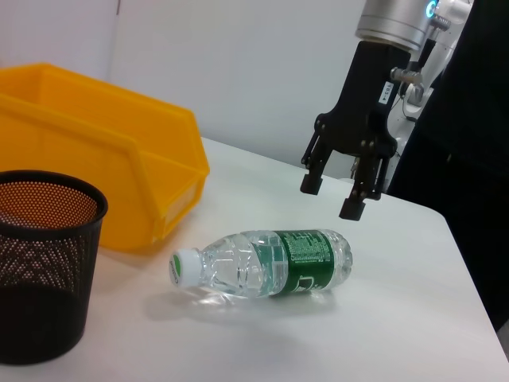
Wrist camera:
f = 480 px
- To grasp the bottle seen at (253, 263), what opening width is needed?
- 2.3 in
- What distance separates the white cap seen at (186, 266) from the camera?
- 15.6 in
